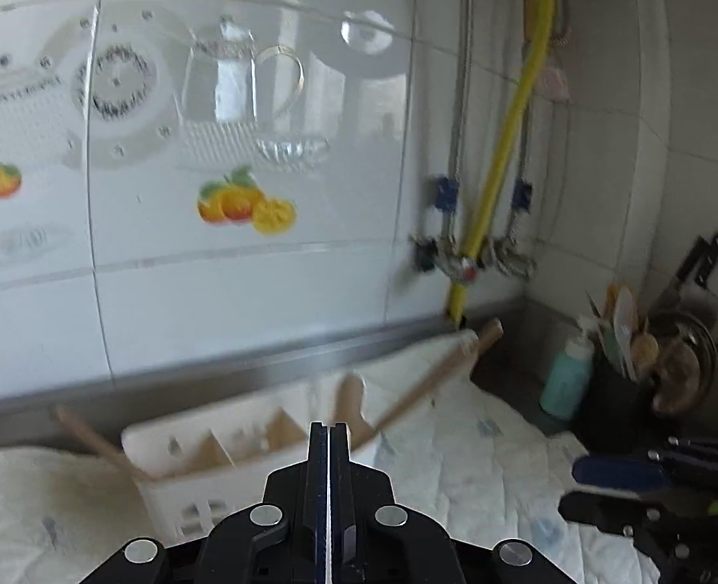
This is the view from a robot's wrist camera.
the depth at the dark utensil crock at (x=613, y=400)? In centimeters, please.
Roughly 48.0 cm.
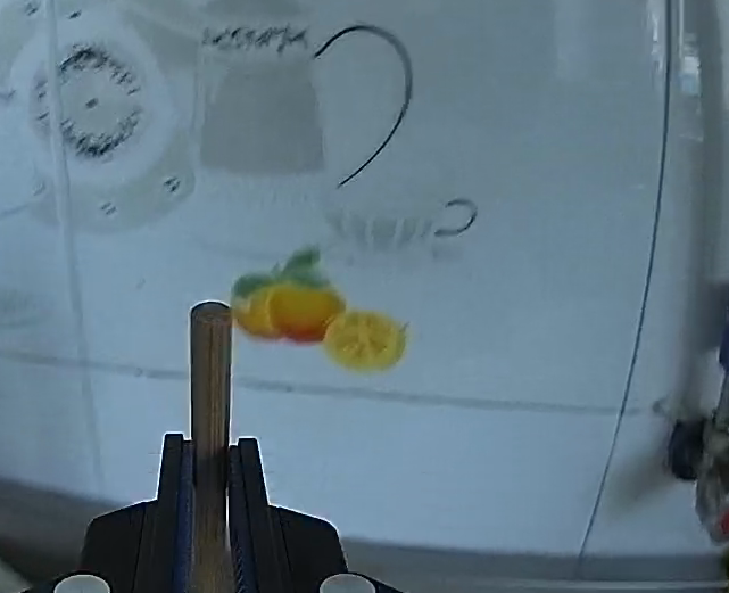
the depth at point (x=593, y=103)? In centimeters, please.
Roughly 33.1 cm.
